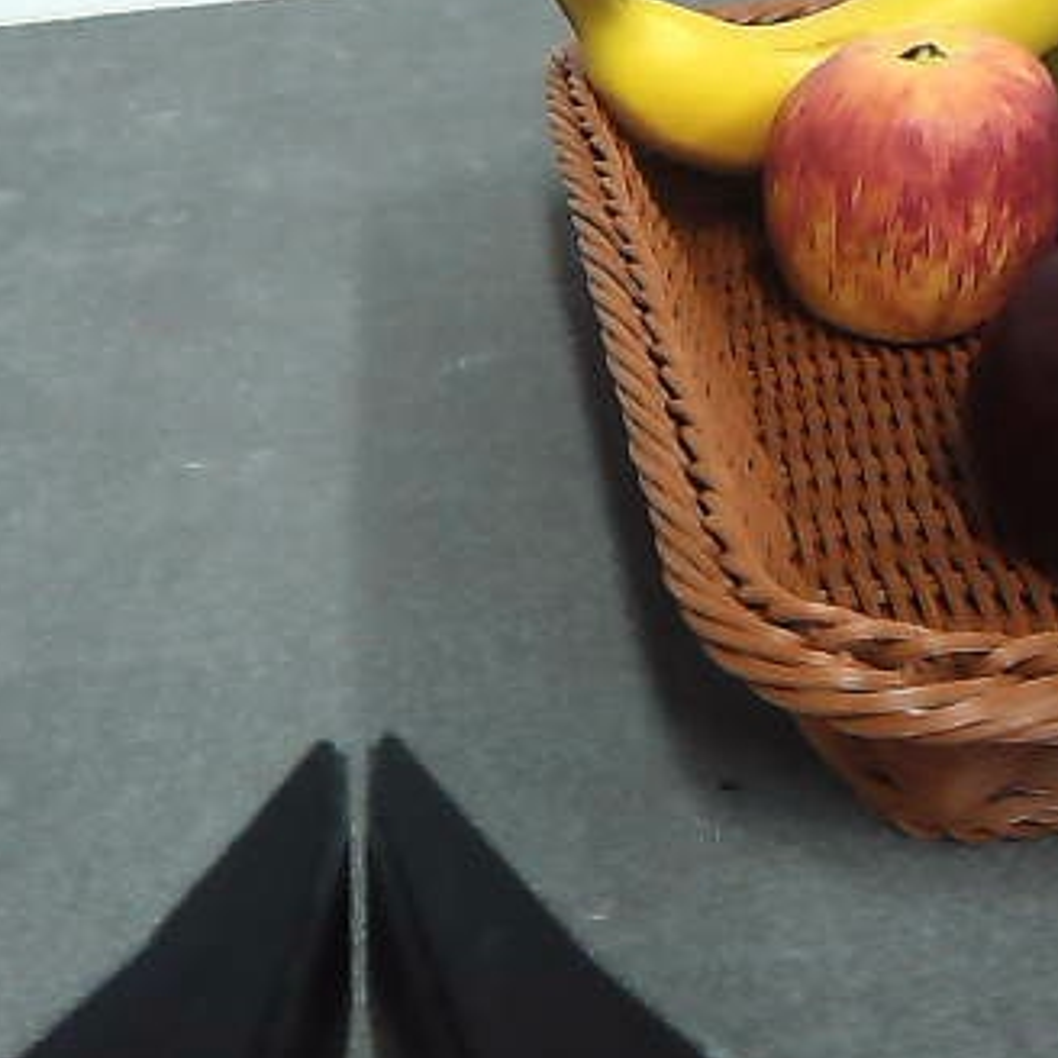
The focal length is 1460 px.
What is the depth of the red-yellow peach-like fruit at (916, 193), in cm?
34.4
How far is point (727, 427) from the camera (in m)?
0.29
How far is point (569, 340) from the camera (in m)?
0.41
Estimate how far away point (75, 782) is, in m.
0.29
